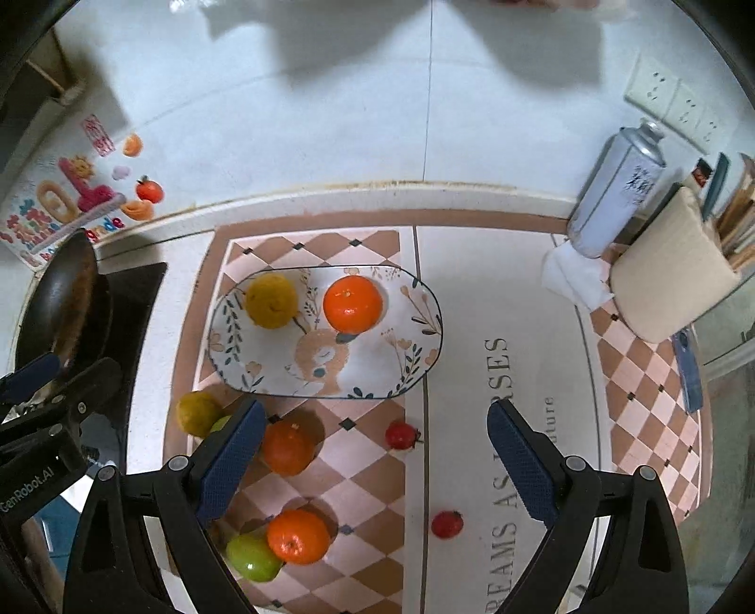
Input: Hey, how wide's the orange at (353, 303)?
A) 6.5 cm B) 11.2 cm
Output: A
Input: How far is the yellow citrus at (270, 300) to the floral oval plate at (415, 345)?
A) 32.2 cm B) 16.7 cm C) 61.9 cm
Output: B
Input: Estimate how far from the lens the yellow citrus at (270, 300) is.
A) 3.6 cm B) 29.9 cm C) 14.7 cm D) 7.3 cm
Output: B
